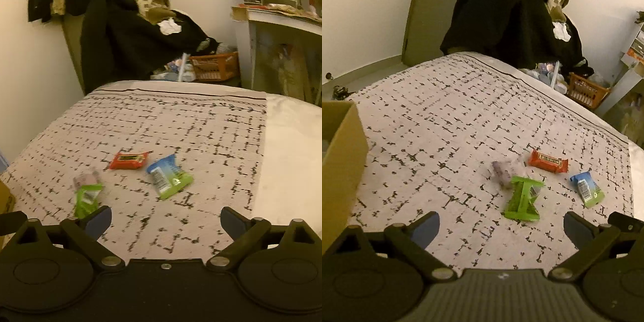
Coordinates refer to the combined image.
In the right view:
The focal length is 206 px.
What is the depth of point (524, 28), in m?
0.495
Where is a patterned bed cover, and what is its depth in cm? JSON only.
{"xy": [455, 124], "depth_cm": 34.3}
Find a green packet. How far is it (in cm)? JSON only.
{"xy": [523, 199], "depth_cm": 25.3}
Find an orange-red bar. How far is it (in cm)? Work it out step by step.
Pixel: (548, 162)
Opposite edges: (530, 156), (568, 168)
Span in the image = √((568 − 530)² + (168 − 156)²) = 40 px
Real span ≈ 6.8 cm
Depth = focal length × real span / span in the image = 206 × 6.8 / 40 = 35.0 cm
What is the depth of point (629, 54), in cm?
58.8
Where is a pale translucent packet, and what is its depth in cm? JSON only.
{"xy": [505, 171], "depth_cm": 28.1}
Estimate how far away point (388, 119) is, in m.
0.307
